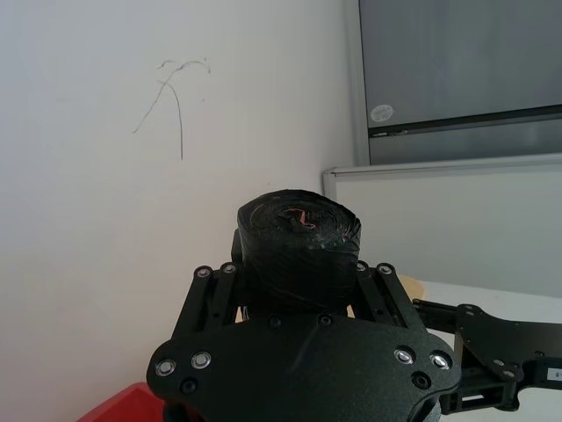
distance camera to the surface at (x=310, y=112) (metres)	0.784
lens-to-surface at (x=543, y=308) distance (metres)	0.729
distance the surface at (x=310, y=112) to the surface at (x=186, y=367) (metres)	0.738
